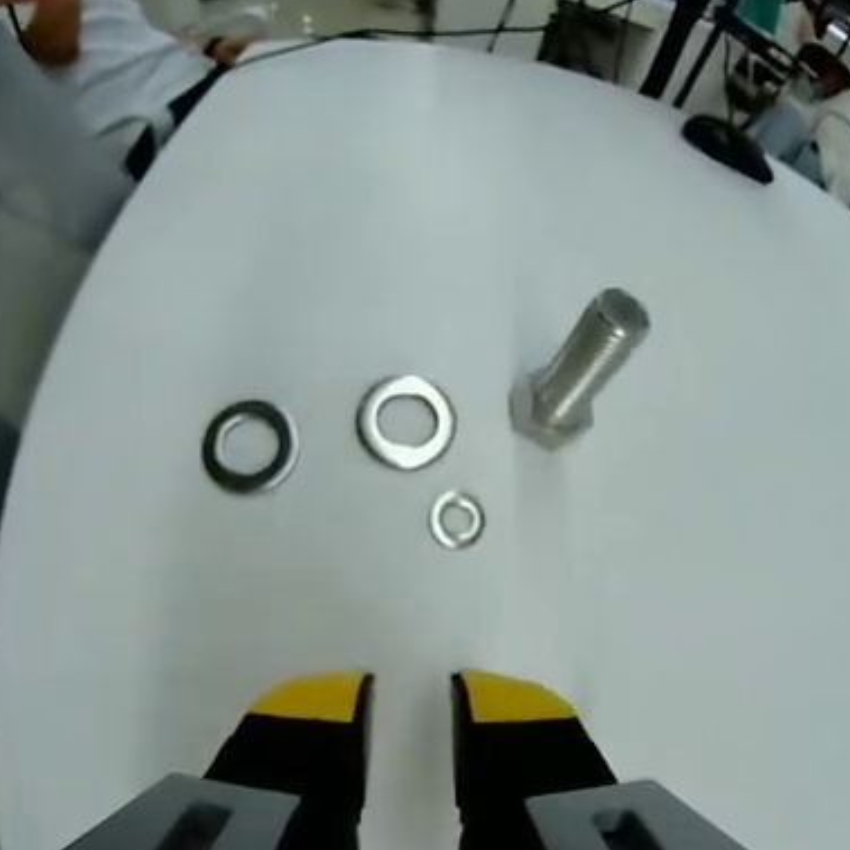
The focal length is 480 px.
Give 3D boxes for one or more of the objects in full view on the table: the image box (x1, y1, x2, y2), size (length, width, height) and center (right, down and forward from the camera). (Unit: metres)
silver metal bolt: [509, 287, 650, 451]; [0.026, 0.023, 0.066]; [0.047, -0.015, 0.151] m

